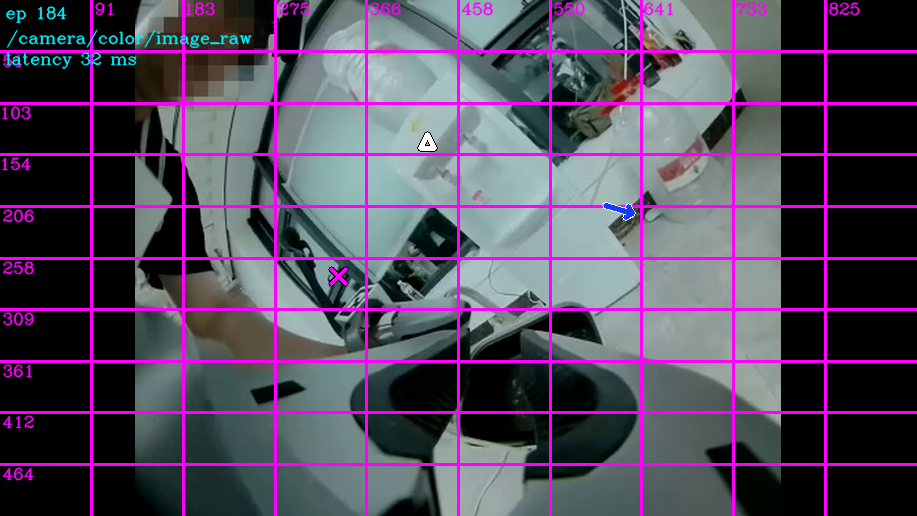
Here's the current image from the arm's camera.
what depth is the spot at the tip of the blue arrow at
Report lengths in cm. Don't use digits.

Sixty-one centimetres.

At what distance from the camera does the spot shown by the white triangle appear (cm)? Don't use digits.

Forty-five centimetres.

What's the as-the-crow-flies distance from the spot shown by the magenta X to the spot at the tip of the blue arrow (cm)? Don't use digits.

Two hundred nineteen centimetres.

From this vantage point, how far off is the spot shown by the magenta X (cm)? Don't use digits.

One hundred seventy-seven centimetres.

